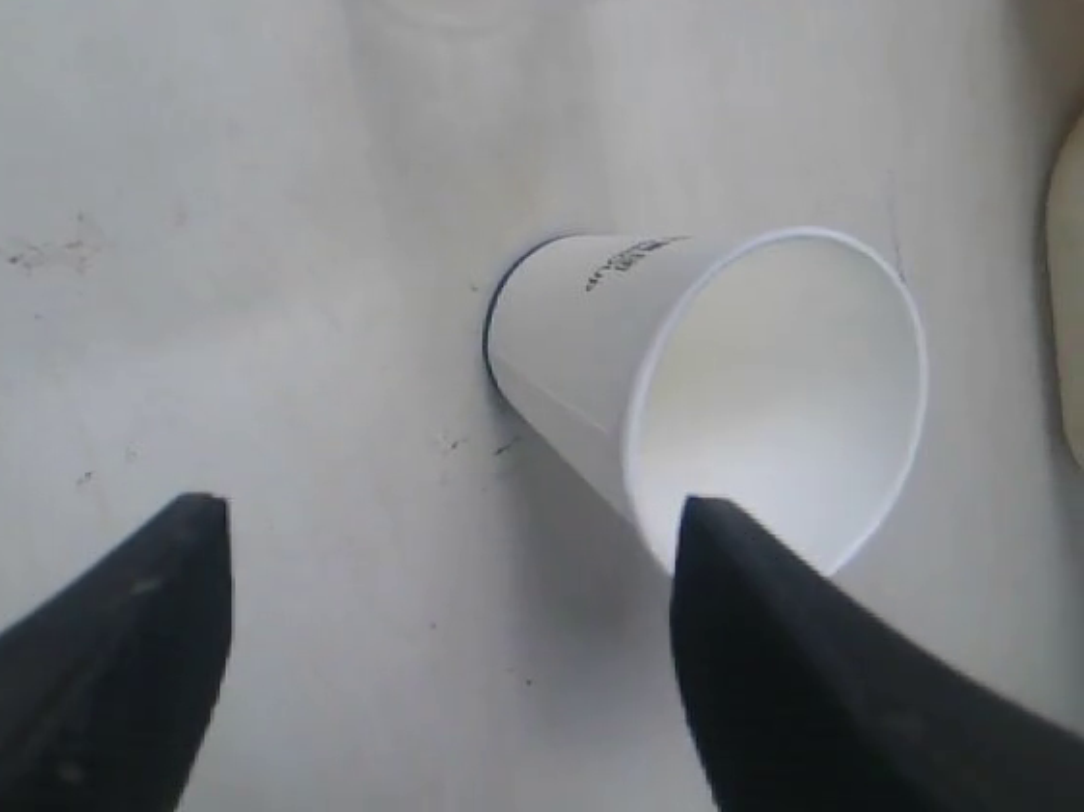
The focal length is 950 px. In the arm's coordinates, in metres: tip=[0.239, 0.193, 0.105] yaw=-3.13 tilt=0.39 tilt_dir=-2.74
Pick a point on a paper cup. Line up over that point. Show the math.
Paper cup: pixel (699, 398)
Spot straight below the gripper: (280, 342)
Error right in the picture ~ 0.108 m
Error up in the picture ~ -0.018 m
Picture right, in the arm's axes = (cos(yaw), sin(yaw)) = (cos(-3.13), sin(-3.13)) = (-1.000, -0.012)
Picture up, in the arm's axes = (-sin(yaw), cos(yaw)) = (0.012, -1.000)
Move = error right * picture right + error up * picture up = 0.108 * (-1.000, -0.012) + (-0.018) * (0.012, -1.000) = (-0.108, 0.017) m
Target = tip + move = (0.239, 0.193) + (-0.108, 0.017) = (0.131, 0.210) m
Distance to move = sqrt((-0.108)**2 + 0.017**2) = 0.109 m
Lined up before moving (within 0.02 m)? 0.109 >= 0.02, so no
